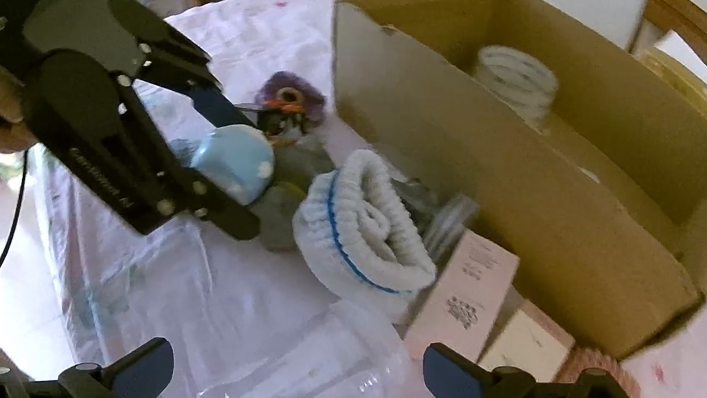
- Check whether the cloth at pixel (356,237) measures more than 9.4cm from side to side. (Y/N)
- N
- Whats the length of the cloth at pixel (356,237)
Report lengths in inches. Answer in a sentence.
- At full length, the cloth at pixel (356,237) measures close to 3.2in.
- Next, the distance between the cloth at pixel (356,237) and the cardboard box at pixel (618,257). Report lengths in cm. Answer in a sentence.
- The segment joining the cloth at pixel (356,237) and the cardboard box at pixel (618,257) has a length of 12.8cm.
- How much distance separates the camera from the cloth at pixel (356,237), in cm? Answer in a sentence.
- Seen from the camera, the cloth at pixel (356,237) lies at a depth of 16.9cm.
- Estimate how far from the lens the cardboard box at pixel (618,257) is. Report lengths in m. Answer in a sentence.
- From the lens, the cardboard box at pixel (618,257) is about 0.146m away.
